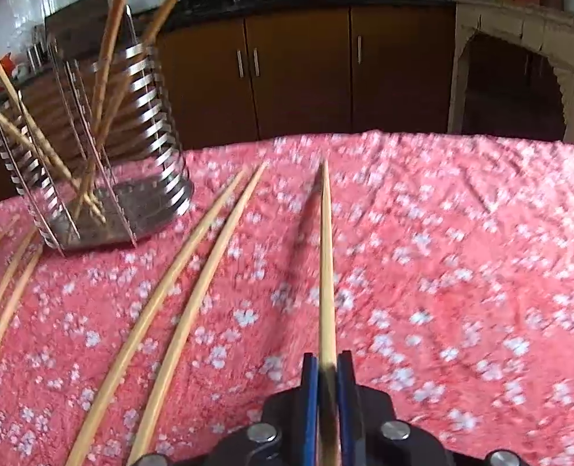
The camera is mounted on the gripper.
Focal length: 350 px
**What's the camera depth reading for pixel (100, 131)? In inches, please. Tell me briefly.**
It's roughly 8.0 inches from the lens.

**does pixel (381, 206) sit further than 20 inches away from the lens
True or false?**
false

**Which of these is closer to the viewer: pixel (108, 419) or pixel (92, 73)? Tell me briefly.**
That's pixel (108, 419).

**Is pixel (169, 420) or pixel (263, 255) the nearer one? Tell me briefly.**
I'd say pixel (169, 420).

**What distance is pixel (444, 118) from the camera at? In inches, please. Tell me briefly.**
Roughly 52.9 inches from the viewpoint.

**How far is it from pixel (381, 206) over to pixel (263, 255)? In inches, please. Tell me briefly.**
Around 3.6 inches.

